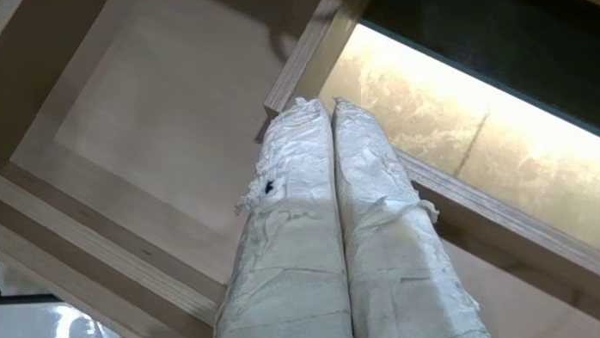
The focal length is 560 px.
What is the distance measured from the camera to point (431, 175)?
45.3cm

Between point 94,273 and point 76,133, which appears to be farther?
point 76,133

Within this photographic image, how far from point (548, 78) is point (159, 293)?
468mm

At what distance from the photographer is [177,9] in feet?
2.004

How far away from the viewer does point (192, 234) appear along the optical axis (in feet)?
1.865

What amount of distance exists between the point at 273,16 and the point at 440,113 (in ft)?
0.685

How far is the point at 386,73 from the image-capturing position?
24.56 inches

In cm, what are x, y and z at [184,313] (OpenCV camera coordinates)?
(-9.0, 11.2, 43.3)

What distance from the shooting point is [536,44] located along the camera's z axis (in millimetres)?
630

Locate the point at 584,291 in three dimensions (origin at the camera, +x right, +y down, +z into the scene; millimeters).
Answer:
(266, 115, 537)

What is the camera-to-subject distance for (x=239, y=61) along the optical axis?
0.595 m

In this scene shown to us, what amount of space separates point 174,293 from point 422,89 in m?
0.346

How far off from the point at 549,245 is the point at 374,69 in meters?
0.272

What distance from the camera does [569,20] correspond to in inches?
24.92

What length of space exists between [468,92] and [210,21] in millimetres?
293

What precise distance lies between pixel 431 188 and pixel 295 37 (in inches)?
9.41

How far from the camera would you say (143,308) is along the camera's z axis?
38.4 centimetres

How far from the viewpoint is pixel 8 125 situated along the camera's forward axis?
56.4 cm

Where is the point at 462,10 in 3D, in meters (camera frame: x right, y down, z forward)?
(0.184, -0.180, 0.640)

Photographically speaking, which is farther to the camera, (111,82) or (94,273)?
(111,82)
